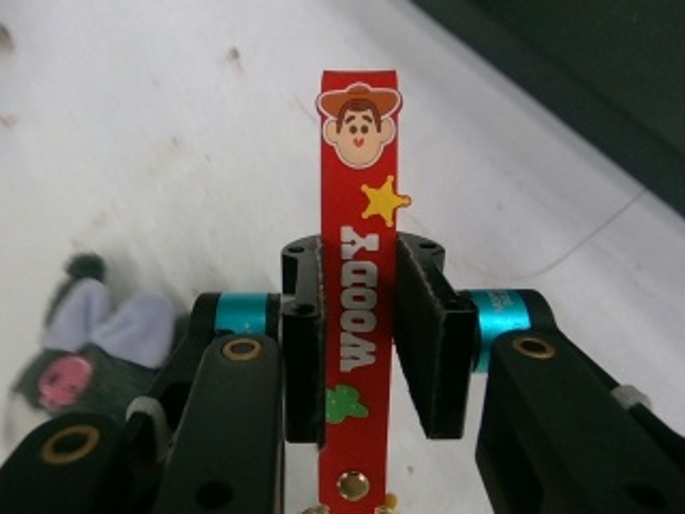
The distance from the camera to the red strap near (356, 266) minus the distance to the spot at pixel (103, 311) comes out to -0.062 meters.
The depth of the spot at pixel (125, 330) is 0.156 meters.
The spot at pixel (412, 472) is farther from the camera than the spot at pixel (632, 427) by 0.113 meters.
